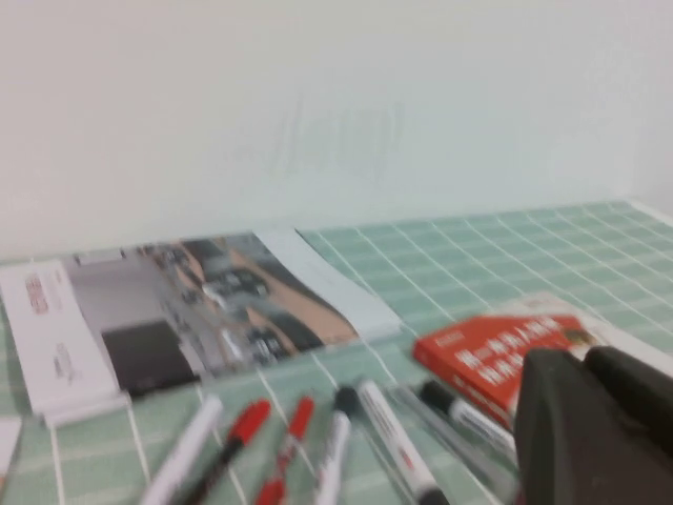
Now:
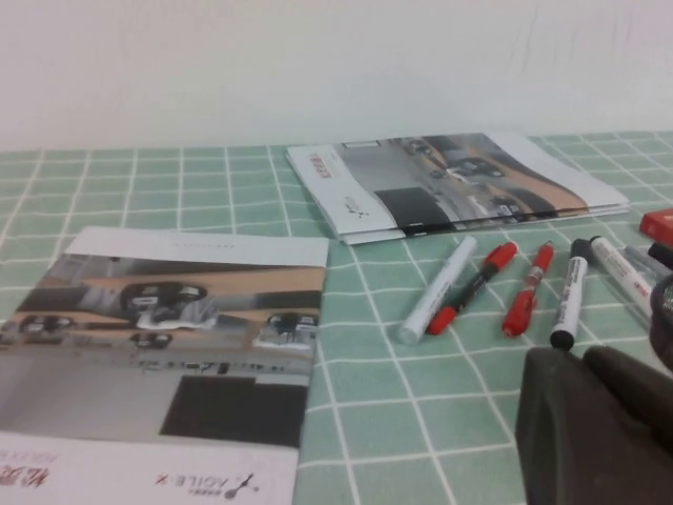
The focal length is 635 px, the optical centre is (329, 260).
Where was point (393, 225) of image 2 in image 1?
[115, 389]
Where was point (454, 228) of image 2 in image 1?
[199, 380]
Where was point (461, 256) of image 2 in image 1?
[197, 431]
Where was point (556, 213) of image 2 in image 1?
[322, 343]
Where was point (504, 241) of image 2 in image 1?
[259, 393]
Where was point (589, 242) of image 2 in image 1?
[354, 388]
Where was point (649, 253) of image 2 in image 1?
[420, 396]
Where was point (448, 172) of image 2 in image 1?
[205, 291]
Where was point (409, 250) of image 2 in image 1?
[135, 423]
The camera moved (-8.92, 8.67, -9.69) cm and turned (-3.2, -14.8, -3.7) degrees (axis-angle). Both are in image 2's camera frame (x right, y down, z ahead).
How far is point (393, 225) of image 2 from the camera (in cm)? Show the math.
Same point in image 1: (115, 389)
Lens distortion: small
Corrected for the turn = (115, 389) rotated by (3.2, 14.8, 3.7) degrees = (281, 339)
Shift in y = 339 - 225 = 114 px
Pixels from centre = 339 - 260 = 79 px
Depth = (focal length * move down - pixels from centre * move ahead) / shift = (635 * 8.67 - 79 * (-9.69)) / 114 = (5505.45 - (-765.51)) / 114 = 6270.96 / 114 = 55.0 cm
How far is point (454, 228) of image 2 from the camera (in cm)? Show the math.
Same point in image 1: (199, 380)
Lens distortion: small
Corrected for the turn = (199, 380) rotated by (3.2, 14.8, 3.7) degrees = (359, 338)
Shift in y = 338 - 228 = 110 px
Pixels from centre = 338 - 260 = 78 px
Depth = (focal length * move down - pixels from centre * move ahead) / shift = (635 * 8.67 - 78 * (-9.69)) / 110 = (5505.45 - (-755.82)) / 110 = 6261.27 / 110 = 56.9 cm
